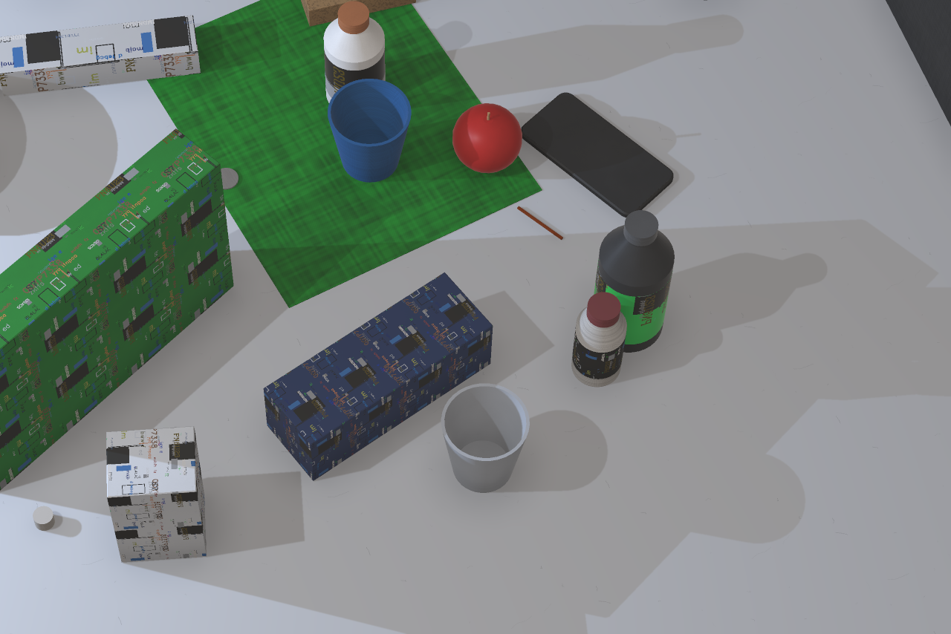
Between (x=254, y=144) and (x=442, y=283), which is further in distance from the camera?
(x=254, y=144)

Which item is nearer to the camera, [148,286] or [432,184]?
[148,286]

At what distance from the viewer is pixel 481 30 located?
2.496m

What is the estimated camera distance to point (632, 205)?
93.68 inches

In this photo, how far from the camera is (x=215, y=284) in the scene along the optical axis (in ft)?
7.536

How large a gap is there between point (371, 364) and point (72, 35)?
0.496 m

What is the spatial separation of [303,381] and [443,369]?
0.425 feet

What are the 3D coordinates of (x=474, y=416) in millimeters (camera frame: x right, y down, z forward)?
(-1, 90, 2216)

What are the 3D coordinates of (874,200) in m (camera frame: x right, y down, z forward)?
(0.389, -0.114, 2.400)

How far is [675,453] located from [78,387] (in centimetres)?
54.5

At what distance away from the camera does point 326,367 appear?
2204 millimetres

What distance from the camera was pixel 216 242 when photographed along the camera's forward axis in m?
2.244

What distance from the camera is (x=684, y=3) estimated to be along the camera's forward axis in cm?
252.0

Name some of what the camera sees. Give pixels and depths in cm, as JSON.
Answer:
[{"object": "cap", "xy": [44, 518], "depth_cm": 218.3}, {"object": "cup", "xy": [484, 435], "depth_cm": 224.0}]

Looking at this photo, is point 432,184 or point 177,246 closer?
point 177,246

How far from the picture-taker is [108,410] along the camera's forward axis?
2257mm

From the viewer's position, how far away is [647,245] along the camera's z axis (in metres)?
2.186

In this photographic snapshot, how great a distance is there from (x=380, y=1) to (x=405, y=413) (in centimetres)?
47.6
